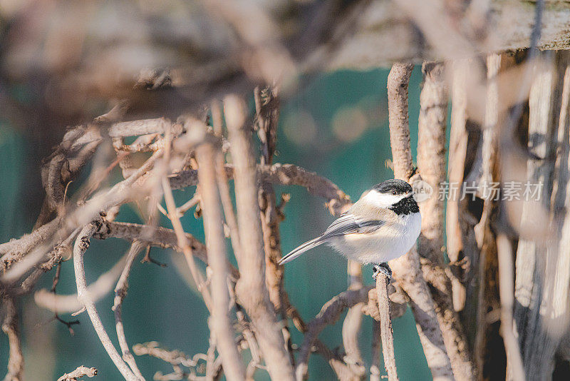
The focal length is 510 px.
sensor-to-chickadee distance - 15.5 inches.
